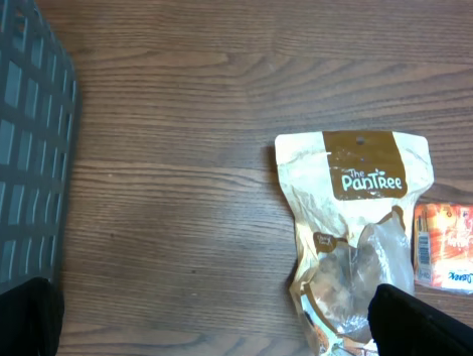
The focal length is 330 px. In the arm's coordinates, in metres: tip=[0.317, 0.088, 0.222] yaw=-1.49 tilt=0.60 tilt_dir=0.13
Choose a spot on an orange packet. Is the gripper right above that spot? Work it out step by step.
Orange packet: at (451, 243)
Going straight down, the gripper lands at: (218, 250)
Error right in the picture ~ 0.210 m
Error up in the picture ~ 0.010 m
Picture right, in the arm's axes = (cos(yaw), sin(yaw)) = (cos(-1.49), sin(-1.49)) = (0.081, -0.997)
Picture up, in the arm's axes = (-sin(yaw), cos(yaw)) = (0.997, 0.081)
Move = error right * picture right + error up * picture up = 0.210 * (0.081, -0.997) + 0.010 * (0.997, 0.081) = (0.027, -0.209) m
Goal = tip + move = (0.317, 0.088) + (0.027, -0.209) = (0.344, -0.121) m
Distance to move = sqrt(0.027**2 + (-0.209)**2) = 0.211 m
Lined up (within 0.02 m)? 0.211 >= 0.02, so no
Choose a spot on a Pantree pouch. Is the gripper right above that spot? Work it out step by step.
Pantree pouch: at (355, 174)
Going straight down, the gripper lands at: (218, 250)
Error right in the picture ~ 0.119 m
Error up in the picture ~ 0.068 m
Picture right, in the arm's axes = (cos(yaw), sin(yaw)) = (cos(-1.49), sin(-1.49)) = (0.081, -0.997)
Picture up, in the arm's axes = (-sin(yaw), cos(yaw)) = (0.997, 0.081)
Move = error right * picture right + error up * picture up = 0.119 * (0.081, -0.997) + 0.068 * (0.997, 0.081) = (0.077, -0.113) m
Goal = tip + move = (0.317, 0.088) + (0.077, -0.113) = (0.394, -0.025) m
Distance to move = sqrt(0.077**2 + (-0.113)**2) = 0.137 m
Lined up (within 0.02 m)? 0.137 >= 0.02, so no
